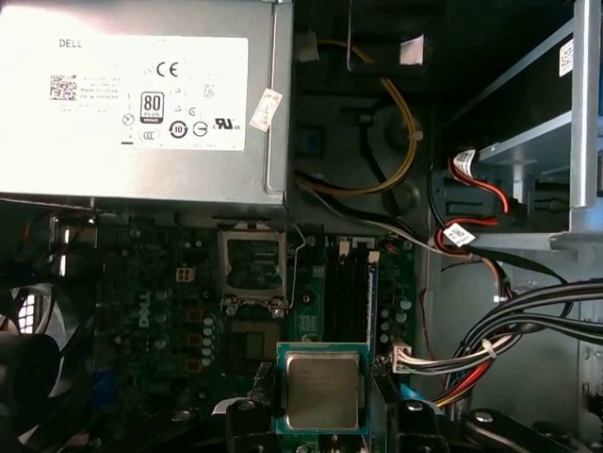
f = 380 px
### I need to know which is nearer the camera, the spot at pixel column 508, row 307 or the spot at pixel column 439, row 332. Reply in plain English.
It's the spot at pixel column 508, row 307.

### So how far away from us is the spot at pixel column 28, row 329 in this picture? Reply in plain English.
Roughly 190 millimeters from the viewpoint.

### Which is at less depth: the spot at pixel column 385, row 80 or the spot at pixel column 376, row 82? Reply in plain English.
Should be the spot at pixel column 385, row 80.

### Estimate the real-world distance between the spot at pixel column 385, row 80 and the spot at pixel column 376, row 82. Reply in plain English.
~61 millimeters

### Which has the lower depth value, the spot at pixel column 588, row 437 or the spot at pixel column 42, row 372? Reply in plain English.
the spot at pixel column 42, row 372

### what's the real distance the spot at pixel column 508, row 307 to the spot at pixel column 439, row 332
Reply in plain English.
Estimated: 76 millimeters.

